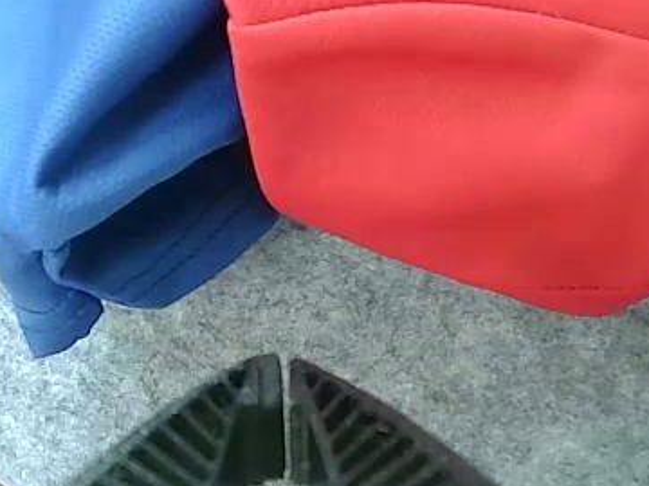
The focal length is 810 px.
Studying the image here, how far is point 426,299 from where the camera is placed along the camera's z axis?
0.786 feet

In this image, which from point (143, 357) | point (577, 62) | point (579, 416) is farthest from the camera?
point (143, 357)

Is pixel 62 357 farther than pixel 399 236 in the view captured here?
Yes

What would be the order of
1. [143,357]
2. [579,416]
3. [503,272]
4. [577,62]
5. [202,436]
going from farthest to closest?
[143,357], [579,416], [503,272], [577,62], [202,436]

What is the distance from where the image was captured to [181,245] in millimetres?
188

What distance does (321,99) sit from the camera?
0.476ft

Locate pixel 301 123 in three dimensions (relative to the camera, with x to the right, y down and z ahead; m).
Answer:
(-0.004, -0.022, 0.148)

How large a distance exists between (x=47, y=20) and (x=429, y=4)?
7.8 cm

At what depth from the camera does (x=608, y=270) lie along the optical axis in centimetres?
17.4

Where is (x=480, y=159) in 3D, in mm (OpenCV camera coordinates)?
(29, -16, 153)

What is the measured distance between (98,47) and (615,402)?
0.165m

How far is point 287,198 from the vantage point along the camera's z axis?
157 mm

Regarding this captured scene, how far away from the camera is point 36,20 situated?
0.550 feet

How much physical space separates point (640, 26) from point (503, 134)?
1.30 inches

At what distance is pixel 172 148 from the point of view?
0.496 ft

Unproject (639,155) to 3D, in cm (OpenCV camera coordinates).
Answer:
(6.1, -1.7, 15.8)

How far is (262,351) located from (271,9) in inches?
5.45

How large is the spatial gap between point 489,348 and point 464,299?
16 millimetres

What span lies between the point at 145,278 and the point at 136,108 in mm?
49

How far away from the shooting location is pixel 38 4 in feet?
0.554

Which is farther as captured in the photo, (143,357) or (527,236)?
(143,357)

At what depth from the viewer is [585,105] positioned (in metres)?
0.153
